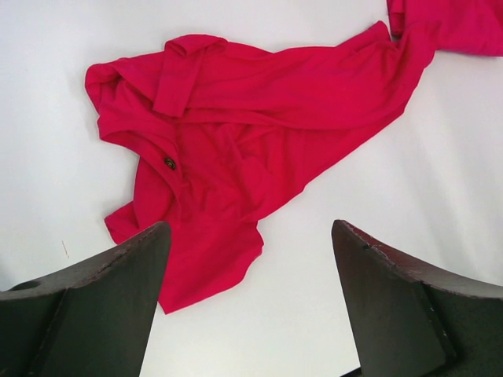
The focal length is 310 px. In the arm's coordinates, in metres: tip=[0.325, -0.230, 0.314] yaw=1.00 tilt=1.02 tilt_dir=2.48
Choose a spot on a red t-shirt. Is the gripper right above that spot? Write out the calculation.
Red t-shirt: pixel (231, 125)
Going straight down, the gripper lands at: (223, 230)
Gap right in the picture ~ 0.010 m
Gap up in the picture ~ 0.154 m
Picture right, in the arm's axes = (cos(yaw), sin(yaw)) = (cos(1.00), sin(1.00)) = (0.540, 0.841)
Picture up, in the arm's axes = (-sin(yaw), cos(yaw)) = (-0.841, 0.540)
Move = gap right * picture right + gap up * picture up = 0.010 * (0.540, 0.841) + 0.154 * (-0.841, 0.540) = (-0.124, 0.092) m
Target = tip + move = (0.325, -0.230) + (-0.124, 0.092) = (0.201, -0.138) m
Length of the move = sqrt((-0.124)**2 + 0.092**2) = 0.154 m
Lined up (within 0.02 m)? 0.154 >= 0.02, so no
